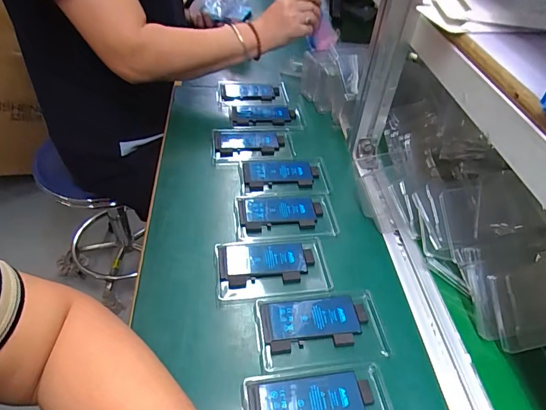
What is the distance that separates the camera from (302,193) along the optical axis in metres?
0.534

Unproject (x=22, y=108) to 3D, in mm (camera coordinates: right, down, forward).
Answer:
(-817, -313, 1264)

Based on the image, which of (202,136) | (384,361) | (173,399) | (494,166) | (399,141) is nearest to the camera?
(173,399)

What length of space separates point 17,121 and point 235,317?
126.4 cm

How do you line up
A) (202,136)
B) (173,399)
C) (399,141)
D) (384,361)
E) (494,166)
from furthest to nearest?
(202,136) > (399,141) > (494,166) > (384,361) > (173,399)

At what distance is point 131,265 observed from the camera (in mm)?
1210

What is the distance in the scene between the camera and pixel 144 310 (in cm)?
38.7

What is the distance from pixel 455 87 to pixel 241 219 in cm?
28.5

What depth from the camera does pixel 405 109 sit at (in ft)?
2.004

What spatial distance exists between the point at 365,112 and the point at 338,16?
0.586 meters

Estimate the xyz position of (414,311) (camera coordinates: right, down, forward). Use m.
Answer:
(0.155, 0.117, 0.412)

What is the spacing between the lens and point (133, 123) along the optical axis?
2.406 ft

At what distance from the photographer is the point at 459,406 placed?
34.9cm

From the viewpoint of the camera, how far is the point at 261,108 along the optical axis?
0.699 metres

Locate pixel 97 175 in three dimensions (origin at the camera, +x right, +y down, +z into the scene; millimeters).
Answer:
(-374, -64, 822)

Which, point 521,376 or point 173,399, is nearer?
point 173,399

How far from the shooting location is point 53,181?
2.873 feet

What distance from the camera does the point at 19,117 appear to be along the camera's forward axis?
128.0 centimetres

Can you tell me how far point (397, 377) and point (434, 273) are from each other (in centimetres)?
14.6

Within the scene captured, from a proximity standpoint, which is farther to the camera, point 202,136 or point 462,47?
point 202,136

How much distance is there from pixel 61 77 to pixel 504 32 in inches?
27.05

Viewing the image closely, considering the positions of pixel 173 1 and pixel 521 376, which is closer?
pixel 521 376

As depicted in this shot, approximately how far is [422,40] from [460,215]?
23.7 cm
